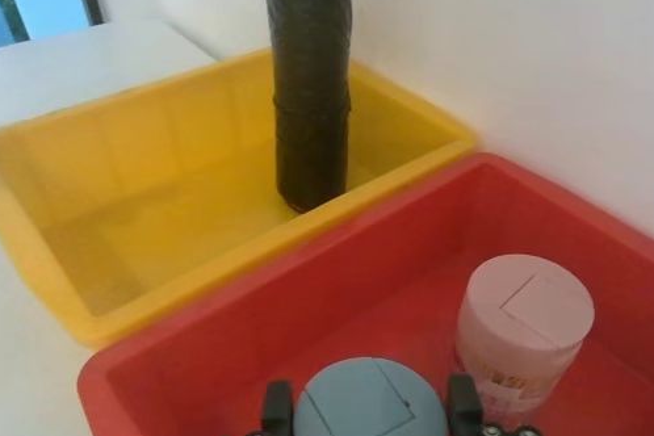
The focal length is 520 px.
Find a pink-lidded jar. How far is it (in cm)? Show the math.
Pixel: (524, 319)
Opposite edges: (461, 305), (569, 365)
Apparent size = √((569 − 461)² + (365 − 305)²) = 124 px
Actual size ≈ 4.6 cm
Distance = focal length × actual size ÷ apparent size = 520 × 4.6 ÷ 124 = 19.3 cm
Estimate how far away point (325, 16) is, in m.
0.245
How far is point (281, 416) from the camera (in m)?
0.159
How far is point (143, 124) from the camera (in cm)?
33.0
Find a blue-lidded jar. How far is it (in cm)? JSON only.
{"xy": [367, 426], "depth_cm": 16.6}
